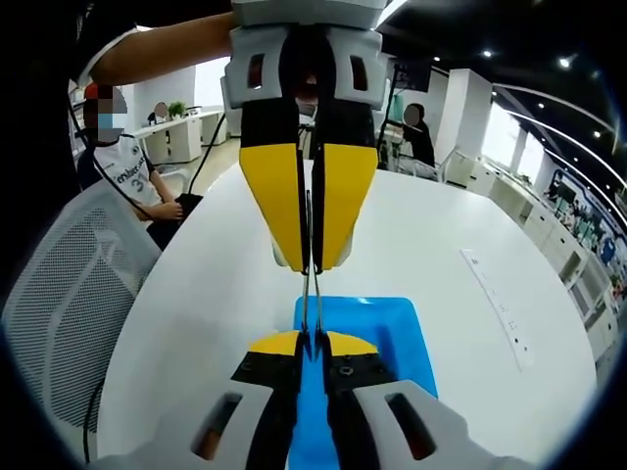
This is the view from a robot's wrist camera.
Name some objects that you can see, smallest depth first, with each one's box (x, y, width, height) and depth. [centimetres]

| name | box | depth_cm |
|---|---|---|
| blue plastic tray | [289, 297, 149, 173] | 21.0 |
| white cabinet | [466, 163, 31, 34] | 223.7 |
| green potted plant | [168, 101, 18, 18] | 240.2 |
| white cabinet | [159, 118, 42, 45] | 251.2 |
| white desk | [131, 111, 91, 53] | 251.7 |
| white cabinet | [441, 152, 35, 36] | 289.5 |
| white cabinet | [202, 113, 25, 33] | 314.3 |

